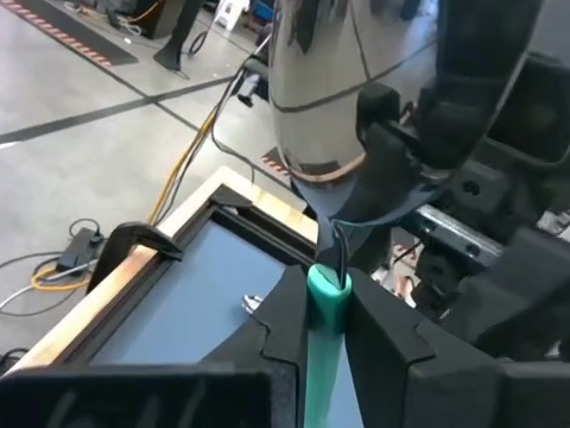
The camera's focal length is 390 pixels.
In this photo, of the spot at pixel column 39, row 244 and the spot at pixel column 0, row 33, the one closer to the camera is the spot at pixel column 39, row 244.
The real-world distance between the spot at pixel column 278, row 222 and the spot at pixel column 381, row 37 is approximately 58 cm.
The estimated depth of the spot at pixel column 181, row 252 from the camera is 46 cm.
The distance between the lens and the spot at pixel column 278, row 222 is 65 cm.
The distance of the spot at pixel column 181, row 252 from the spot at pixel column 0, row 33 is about 294 cm.
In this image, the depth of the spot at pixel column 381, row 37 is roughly 7 cm.
